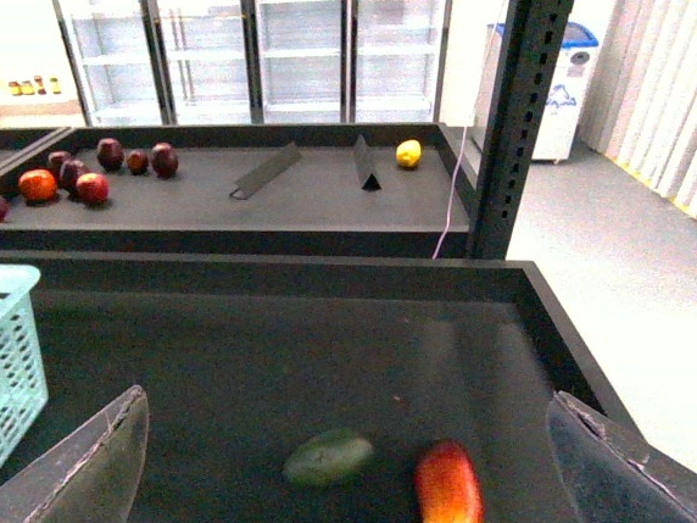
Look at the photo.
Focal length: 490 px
**Question:** Between the avocado and the oval fruit at (450, 495), which would min() with key set to pixel x return, the oval fruit at (450, 495) or the avocado?
**Answer:** The avocado

**Question:** Which appears later when sweeping across the photo from left to right, the oval fruit at (450, 495) or the avocado?
**Answer:** The oval fruit

